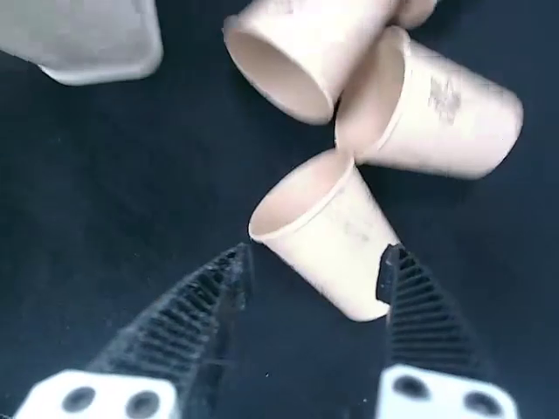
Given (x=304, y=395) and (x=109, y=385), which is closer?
(x=109, y=385)

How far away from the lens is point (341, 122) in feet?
0.85

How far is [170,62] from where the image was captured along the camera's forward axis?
24.9 cm

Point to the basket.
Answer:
[84, 39]

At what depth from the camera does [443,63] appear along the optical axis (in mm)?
271

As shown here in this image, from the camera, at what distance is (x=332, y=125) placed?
0.27m

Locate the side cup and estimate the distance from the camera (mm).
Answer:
(445, 109), 213 mm

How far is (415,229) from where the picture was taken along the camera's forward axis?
0.943 ft

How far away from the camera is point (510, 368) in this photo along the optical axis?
0.32m

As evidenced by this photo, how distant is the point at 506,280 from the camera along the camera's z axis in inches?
11.94

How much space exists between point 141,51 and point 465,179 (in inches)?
9.20

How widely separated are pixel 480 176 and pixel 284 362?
0.20 meters

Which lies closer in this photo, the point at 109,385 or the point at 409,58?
the point at 109,385

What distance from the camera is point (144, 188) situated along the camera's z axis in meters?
0.26

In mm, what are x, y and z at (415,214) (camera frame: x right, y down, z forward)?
(101, 7, 286)

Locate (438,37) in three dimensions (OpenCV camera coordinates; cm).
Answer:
(11.0, -11.3, 26.8)

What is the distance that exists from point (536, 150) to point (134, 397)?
31.4 centimetres

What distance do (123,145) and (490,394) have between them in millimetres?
237

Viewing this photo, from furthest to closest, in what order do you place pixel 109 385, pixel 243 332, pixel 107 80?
1. pixel 243 332
2. pixel 107 80
3. pixel 109 385
